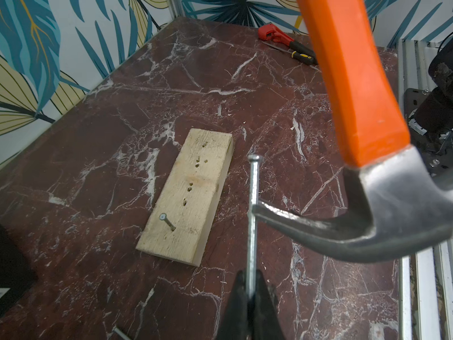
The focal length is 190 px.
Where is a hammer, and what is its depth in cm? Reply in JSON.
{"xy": [405, 208], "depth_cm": 7.3}
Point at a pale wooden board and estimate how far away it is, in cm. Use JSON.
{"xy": [208, 146], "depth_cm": 32.8}
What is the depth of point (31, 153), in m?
0.388
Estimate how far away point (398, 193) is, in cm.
7.3
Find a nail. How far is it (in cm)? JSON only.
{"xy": [163, 215], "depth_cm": 23.1}
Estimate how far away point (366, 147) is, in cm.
7.3
